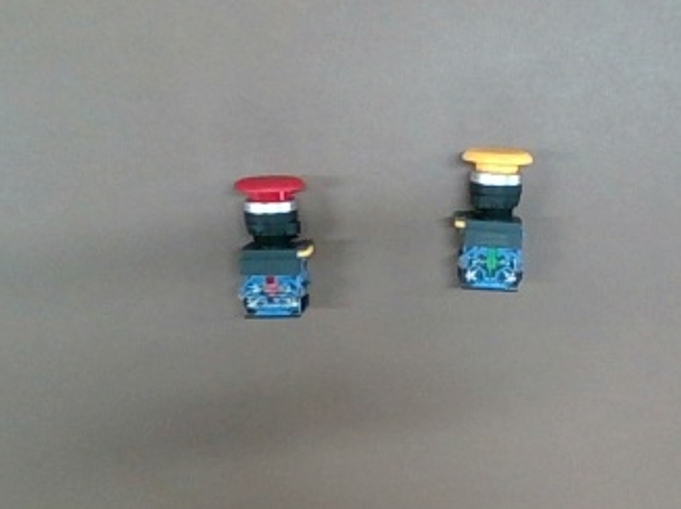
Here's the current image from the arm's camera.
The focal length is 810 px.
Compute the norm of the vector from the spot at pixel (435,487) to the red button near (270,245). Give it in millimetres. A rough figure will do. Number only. 182
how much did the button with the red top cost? can't tell from the photo
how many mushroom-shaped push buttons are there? there are two of them.
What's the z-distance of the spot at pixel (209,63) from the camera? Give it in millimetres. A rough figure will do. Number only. 478
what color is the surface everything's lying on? grayish brown
